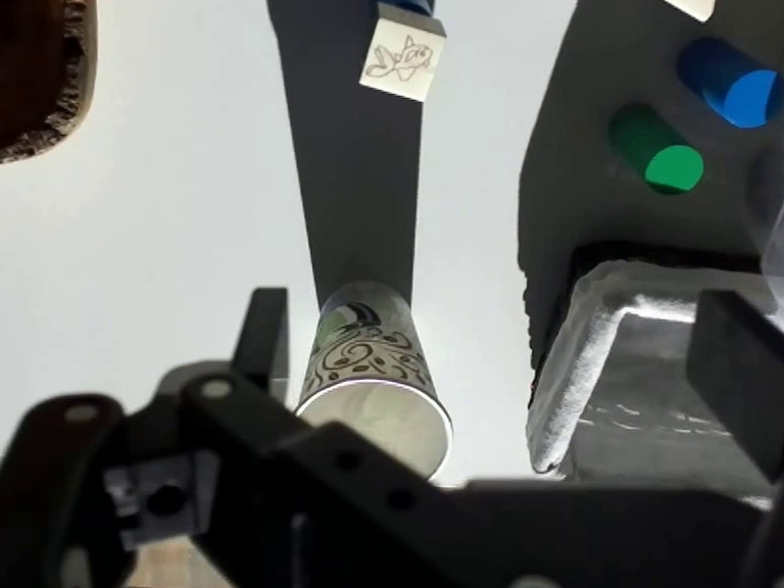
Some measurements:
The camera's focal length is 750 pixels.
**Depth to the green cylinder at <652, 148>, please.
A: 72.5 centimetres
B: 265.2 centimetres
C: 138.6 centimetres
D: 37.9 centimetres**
D

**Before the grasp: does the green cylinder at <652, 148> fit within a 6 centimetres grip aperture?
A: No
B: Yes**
B

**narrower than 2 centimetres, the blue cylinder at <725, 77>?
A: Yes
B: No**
B

